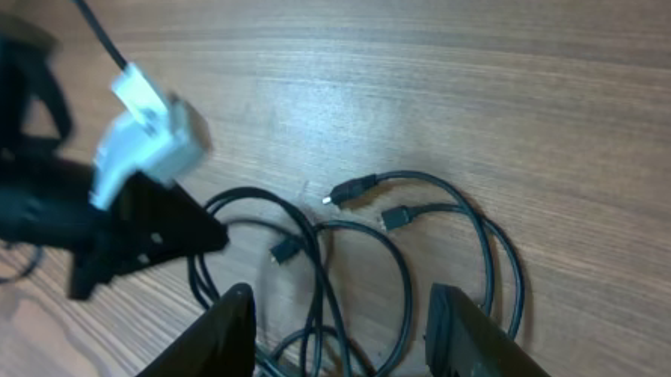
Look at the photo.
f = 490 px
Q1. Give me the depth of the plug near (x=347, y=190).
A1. ~41.7 cm

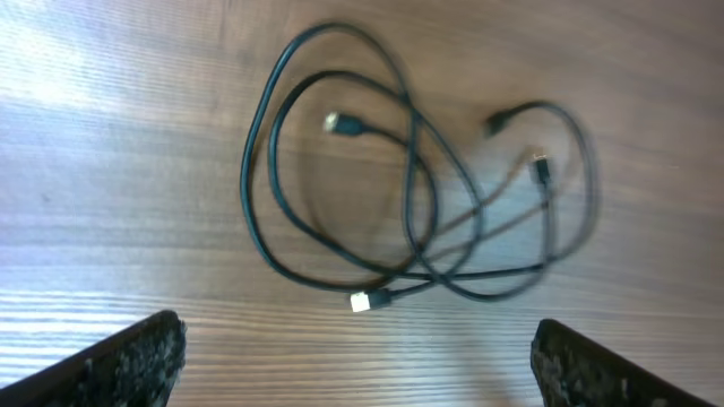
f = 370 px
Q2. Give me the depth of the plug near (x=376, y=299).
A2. ~29.9 cm

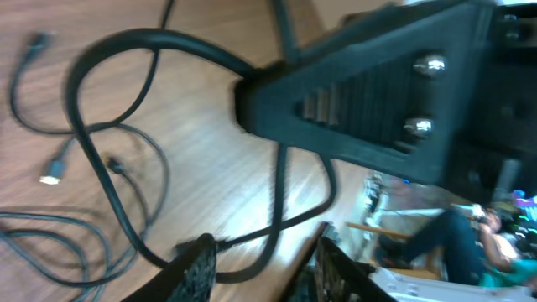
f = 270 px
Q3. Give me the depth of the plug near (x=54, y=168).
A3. ~30.4 cm

